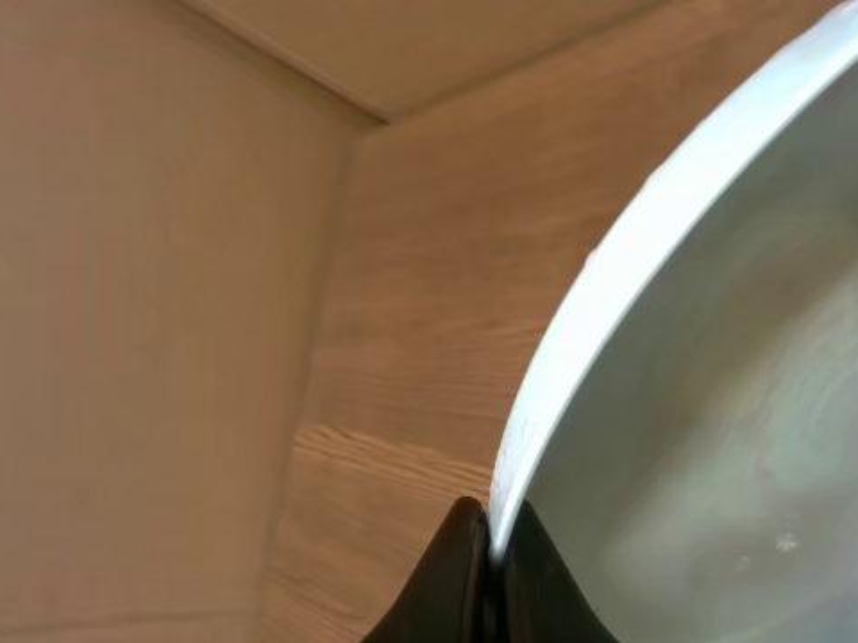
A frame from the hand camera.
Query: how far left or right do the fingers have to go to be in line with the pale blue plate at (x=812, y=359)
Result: 7.1 centimetres to the right
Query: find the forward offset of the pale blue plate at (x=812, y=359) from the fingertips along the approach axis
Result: 4.0 centimetres
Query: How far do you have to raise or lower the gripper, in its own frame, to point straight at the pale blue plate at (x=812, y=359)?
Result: 0.9 centimetres up
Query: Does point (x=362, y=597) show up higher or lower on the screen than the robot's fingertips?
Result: lower
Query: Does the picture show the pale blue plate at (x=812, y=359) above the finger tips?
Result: yes
